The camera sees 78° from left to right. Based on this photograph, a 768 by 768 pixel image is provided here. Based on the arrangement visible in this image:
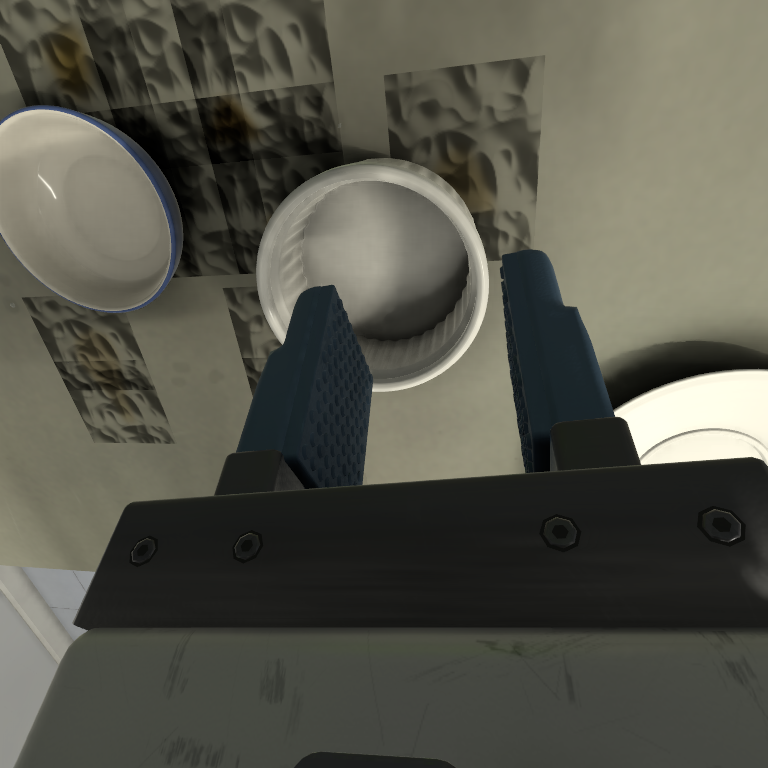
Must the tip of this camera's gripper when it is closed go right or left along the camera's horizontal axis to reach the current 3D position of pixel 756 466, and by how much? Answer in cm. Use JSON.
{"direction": "right", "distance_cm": 3.4}

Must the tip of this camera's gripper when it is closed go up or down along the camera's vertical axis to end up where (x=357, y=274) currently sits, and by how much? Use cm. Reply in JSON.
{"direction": "up", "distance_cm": 3.4}

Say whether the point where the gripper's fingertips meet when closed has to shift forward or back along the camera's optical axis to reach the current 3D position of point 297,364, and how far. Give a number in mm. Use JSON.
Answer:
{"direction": "back", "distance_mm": 27}

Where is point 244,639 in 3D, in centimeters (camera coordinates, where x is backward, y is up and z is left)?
(-6.0, -3.2, 1.8)

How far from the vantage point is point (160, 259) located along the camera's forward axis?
8.92 inches

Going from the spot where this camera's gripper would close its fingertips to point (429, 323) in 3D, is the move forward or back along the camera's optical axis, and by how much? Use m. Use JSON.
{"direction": "forward", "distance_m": 0.097}

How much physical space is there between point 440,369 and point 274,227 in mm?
84

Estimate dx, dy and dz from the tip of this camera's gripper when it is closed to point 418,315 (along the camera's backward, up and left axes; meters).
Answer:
(-0.095, 0.016, -0.004)

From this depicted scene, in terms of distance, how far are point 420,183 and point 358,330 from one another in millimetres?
89

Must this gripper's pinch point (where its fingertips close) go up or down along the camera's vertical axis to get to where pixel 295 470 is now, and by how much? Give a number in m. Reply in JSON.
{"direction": "down", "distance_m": 0.032}

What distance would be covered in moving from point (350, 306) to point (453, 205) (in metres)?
0.081

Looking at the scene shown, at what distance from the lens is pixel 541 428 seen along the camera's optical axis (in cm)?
7.8

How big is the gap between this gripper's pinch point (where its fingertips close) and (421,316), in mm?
97

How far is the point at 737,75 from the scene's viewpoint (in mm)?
169

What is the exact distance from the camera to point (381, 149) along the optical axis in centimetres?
19.8

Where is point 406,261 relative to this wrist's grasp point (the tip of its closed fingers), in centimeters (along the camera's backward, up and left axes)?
(-8.3, 3.9, 0.2)

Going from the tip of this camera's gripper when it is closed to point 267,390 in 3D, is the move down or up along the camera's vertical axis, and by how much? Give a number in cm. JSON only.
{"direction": "down", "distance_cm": 1.7}

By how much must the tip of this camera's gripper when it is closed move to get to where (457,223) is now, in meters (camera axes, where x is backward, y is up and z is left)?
(-0.035, 0.039, -0.013)

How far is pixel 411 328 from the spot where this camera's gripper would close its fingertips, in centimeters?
10.0

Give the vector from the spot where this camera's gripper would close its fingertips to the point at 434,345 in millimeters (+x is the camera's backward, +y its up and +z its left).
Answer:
(-77, 1, -10)
